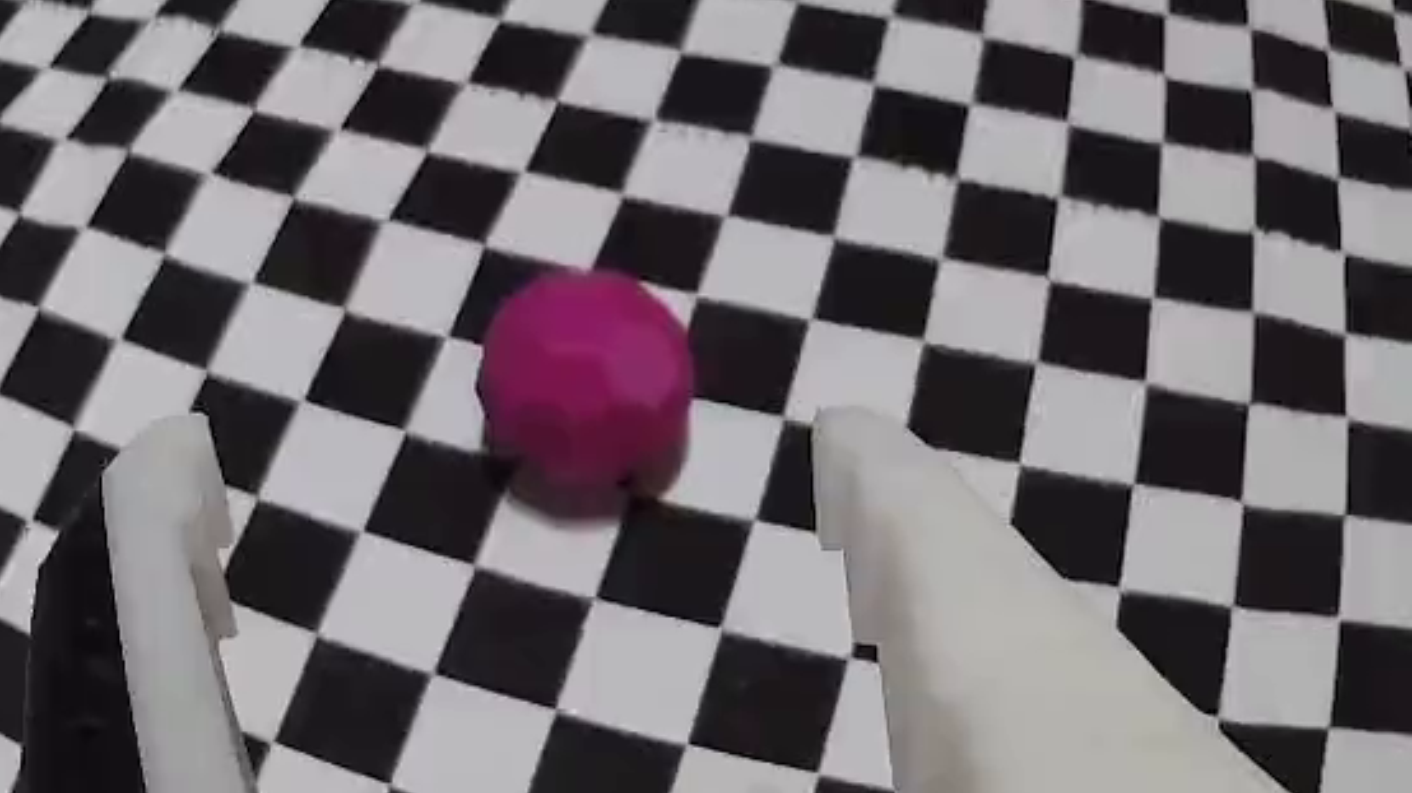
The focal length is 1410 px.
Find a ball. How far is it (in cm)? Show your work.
Position in the image: (587, 386)
Opposite edges: (480, 381), (691, 381)
Apparent size = 691 - 480 = 211 px
True size: about 3.2 cm
Distance from the camera = focal length * true size / apparent size = 1410 * 3.2 / 211 = 21.4 cm
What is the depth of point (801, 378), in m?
0.236
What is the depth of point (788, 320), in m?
0.243
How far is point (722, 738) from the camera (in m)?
0.195
